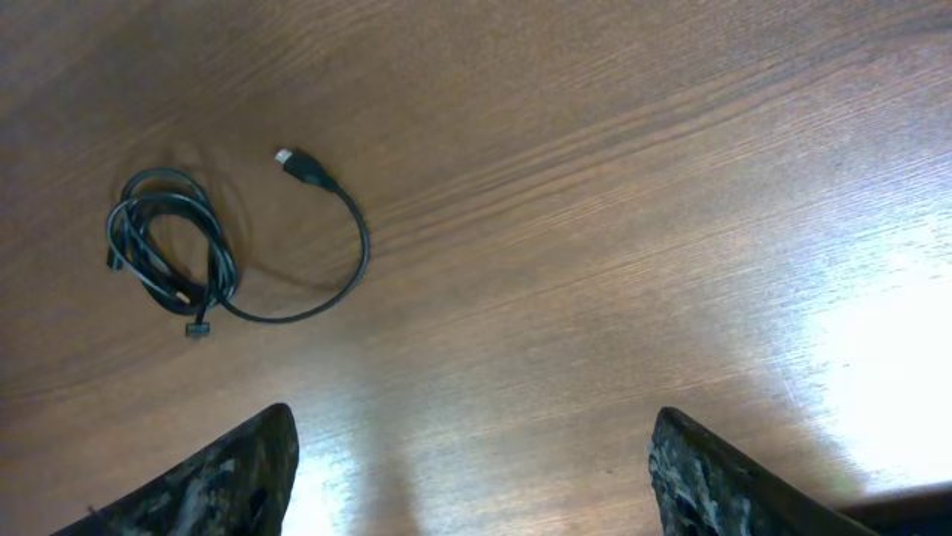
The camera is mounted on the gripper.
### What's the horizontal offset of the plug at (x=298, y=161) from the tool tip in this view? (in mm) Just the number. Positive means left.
+141

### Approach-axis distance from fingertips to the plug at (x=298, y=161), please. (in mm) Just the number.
313

